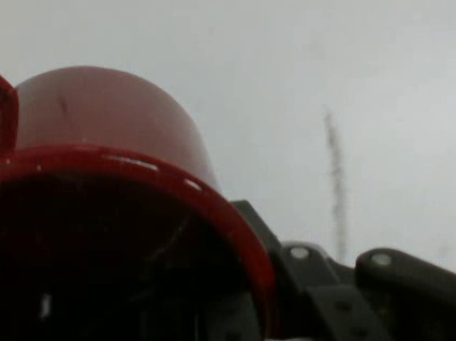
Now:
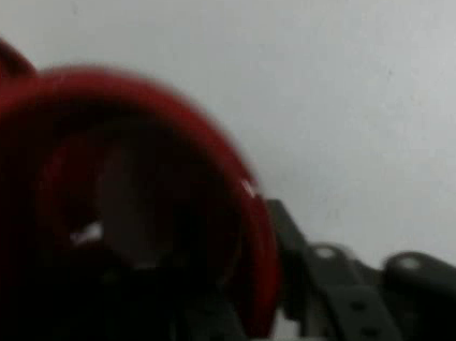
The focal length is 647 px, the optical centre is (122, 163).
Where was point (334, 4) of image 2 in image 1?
[163, 51]
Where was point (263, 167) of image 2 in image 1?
hidden
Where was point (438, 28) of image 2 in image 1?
[230, 79]
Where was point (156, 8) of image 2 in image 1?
[39, 33]
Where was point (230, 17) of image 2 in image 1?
[91, 49]
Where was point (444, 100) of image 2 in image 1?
[228, 129]
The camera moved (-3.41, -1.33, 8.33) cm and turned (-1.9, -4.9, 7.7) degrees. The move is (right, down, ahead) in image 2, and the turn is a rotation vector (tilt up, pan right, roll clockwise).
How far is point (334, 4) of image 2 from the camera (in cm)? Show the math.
In image 1: (163, 51)
Lens distortion: small
Corrected for the turn = (163, 51) rotated by (1.9, 4.9, -7.7) degrees = (202, 19)
Disparity in x = 202 − 334 = -132 px
Pixels from centre = 202 − 122 = 80 px
Depth = (focal length × move right − pixels from centre × move ahead) / disparity = (647 × (-3.41) − 80 × 8.33) / (-132) = (-2206.27 − 666.4) / (-132) = -2872.67 / (-132) = 21.8 cm
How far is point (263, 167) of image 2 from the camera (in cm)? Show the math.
In image 1: hidden, so can't triangulate
Estimated depth ≈ 23.1 cm
